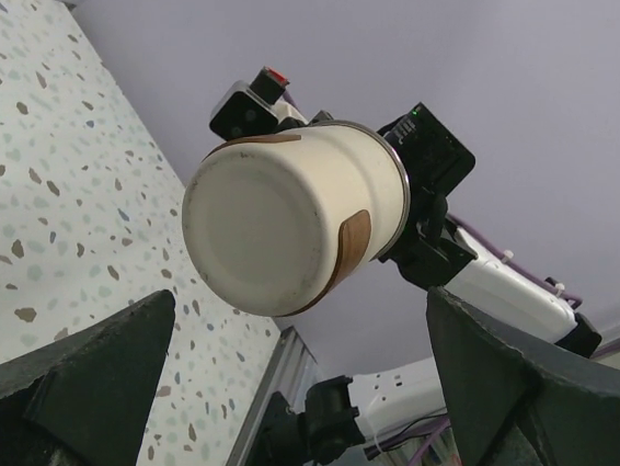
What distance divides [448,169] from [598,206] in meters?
0.547

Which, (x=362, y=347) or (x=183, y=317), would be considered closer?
(x=183, y=317)

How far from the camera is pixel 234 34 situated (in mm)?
764

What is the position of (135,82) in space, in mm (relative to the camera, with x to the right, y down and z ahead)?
(-332, -286, 814)

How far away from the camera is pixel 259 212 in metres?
0.150

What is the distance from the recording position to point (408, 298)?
838 mm

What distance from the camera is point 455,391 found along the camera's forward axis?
117 millimetres

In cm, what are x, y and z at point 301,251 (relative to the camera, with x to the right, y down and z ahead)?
(-0.3, 0.6, 14.6)

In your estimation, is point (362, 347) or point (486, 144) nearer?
point (486, 144)

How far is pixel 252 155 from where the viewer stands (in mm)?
144

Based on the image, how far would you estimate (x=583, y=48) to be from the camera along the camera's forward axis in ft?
2.188

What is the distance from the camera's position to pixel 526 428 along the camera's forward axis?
7.7 cm

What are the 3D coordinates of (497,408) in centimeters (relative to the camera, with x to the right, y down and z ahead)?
(4.0, 3.7, 8.9)

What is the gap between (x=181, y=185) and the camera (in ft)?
2.570

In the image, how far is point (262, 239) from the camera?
0.152 metres

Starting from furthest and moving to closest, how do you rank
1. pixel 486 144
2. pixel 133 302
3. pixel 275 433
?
pixel 486 144 > pixel 275 433 > pixel 133 302

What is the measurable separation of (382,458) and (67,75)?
958mm

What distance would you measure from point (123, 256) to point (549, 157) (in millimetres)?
693

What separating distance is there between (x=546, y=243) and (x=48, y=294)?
0.760 metres

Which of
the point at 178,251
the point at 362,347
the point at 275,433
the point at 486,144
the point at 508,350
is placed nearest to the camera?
the point at 508,350

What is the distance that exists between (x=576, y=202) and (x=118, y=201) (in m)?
0.746

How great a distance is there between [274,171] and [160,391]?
0.434 meters

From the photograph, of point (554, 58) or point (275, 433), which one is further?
point (554, 58)
